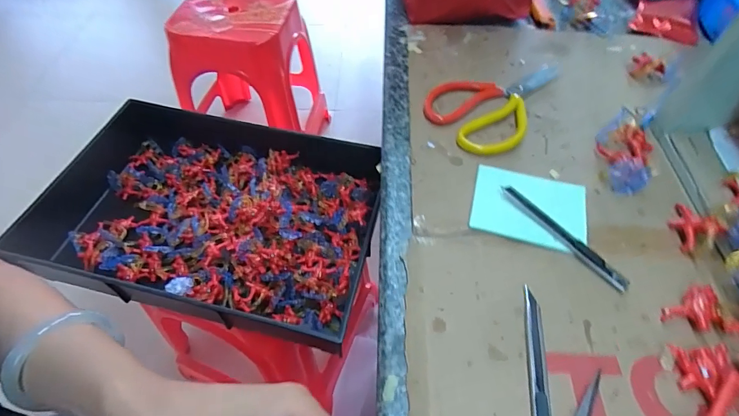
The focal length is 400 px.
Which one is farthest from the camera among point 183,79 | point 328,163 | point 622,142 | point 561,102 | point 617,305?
point 183,79

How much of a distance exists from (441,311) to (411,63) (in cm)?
33.1

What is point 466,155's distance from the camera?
40.5cm

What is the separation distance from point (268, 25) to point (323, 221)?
70.0 cm

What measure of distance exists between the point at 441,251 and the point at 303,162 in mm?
417

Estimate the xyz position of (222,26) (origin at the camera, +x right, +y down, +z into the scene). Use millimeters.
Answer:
(-383, -473, 1029)

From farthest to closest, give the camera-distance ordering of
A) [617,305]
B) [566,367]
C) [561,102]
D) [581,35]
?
[581,35] > [561,102] > [617,305] > [566,367]

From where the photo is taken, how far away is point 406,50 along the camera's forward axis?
0.525 m

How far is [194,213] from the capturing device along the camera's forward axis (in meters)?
0.620

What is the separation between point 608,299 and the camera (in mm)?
315

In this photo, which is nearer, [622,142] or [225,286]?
[622,142]

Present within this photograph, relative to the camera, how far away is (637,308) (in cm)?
31.1

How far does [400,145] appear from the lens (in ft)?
1.387

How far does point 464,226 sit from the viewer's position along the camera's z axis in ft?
1.144

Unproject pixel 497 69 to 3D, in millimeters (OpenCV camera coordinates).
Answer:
(162, -176, 502)

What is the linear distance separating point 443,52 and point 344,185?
0.253 metres

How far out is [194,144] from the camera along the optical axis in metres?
0.741

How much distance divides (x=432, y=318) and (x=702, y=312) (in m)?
0.206

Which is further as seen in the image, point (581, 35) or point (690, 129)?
point (581, 35)

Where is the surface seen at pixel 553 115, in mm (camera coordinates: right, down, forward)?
(207, -104, 445)

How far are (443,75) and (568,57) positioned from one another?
0.552 ft

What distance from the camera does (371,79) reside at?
1.687 metres

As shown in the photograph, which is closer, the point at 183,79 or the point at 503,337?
the point at 503,337
